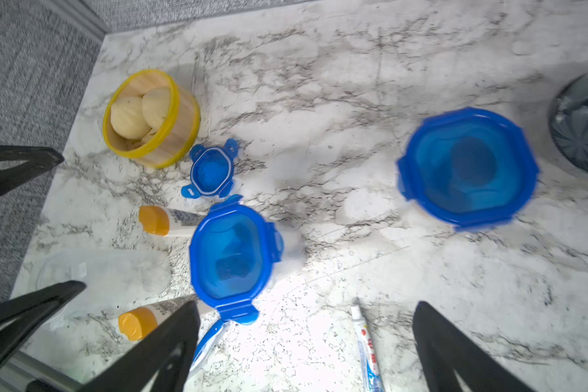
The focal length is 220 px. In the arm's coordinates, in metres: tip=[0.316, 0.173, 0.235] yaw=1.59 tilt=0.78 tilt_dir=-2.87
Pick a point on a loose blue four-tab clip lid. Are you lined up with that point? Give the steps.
Loose blue four-tab clip lid: at (211, 172)
Where the gripper would land, going straight down: (347, 278)
Error right in the picture ≈ -0.239 m
Error up in the picture ≈ 0.166 m
Picture right, in the arm's axes = (cos(yaw), sin(yaw)) = (cos(1.59), sin(1.59)) = (-0.019, 1.000)
Picture up, in the arm's axes = (-sin(yaw), cos(yaw)) = (-1.000, -0.019)
Move = error right * picture right + error up * picture up = -0.239 * (-0.019, 1.000) + 0.166 * (-1.000, -0.019) = (-0.161, -0.242) m
Target = tip + move = (0.316, 0.173) + (-0.161, -0.242) = (0.155, -0.069) m
Distance to move = sqrt((-0.161)^2 + (-0.242)^2) = 0.291 m
Lined up (within 0.02 m)? 0.291 >= 0.02, so no
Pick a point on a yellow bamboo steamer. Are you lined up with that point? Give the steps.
Yellow bamboo steamer: at (178, 132)
Where the gripper would land, going straight down: (347, 278)
Error right in the picture ≈ -0.288 m
Error up in the picture ≈ 0.227 m
Picture right, in the arm's axes = (cos(yaw), sin(yaw)) = (cos(1.59), sin(1.59)) = (-0.019, 1.000)
Picture up, in the arm's axes = (-sin(yaw), cos(yaw)) = (-1.000, -0.019)
Move = error right * picture right + error up * picture up = -0.288 * (-0.019, 1.000) + 0.227 * (-1.000, -0.019) = (-0.222, -0.292) m
Target = tip + move = (0.316, 0.173) + (-0.222, -0.292) = (0.094, -0.119) m
Distance to move = sqrt((-0.222)^2 + (-0.292)^2) = 0.367 m
Lined up (within 0.02 m)? 0.367 >= 0.02, so no
